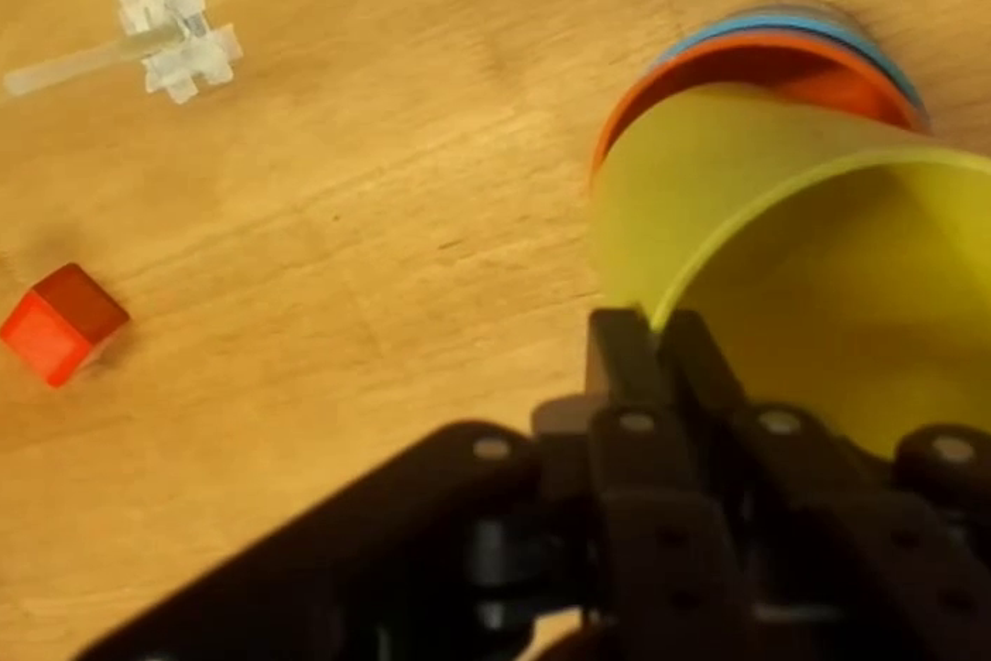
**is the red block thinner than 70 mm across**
yes

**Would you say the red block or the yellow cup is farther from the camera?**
the red block

